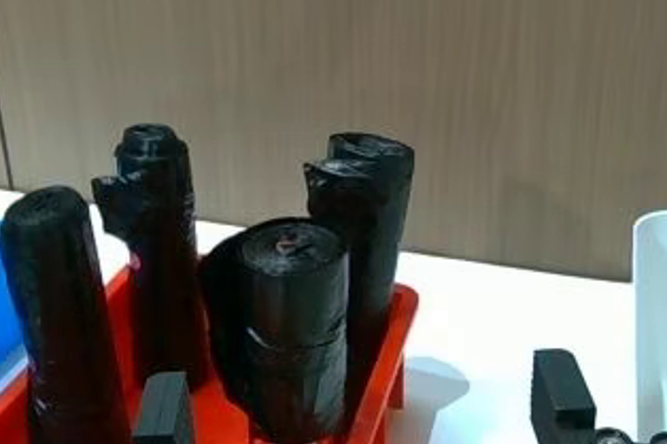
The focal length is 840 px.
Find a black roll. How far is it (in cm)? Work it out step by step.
Position in the image: (75, 404)
Edge pixels: (23, 337), (109, 324)
Apparent span = √((109 - 23)² + (337 - 324)²) = 87 px
Actual span ≈ 3.8 cm
Depth = focal length × actual span / apparent span = 840 × 3.8 / 87 = 36.7 cm
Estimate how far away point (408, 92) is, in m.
0.613
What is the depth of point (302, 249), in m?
0.337
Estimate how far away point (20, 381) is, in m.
0.404
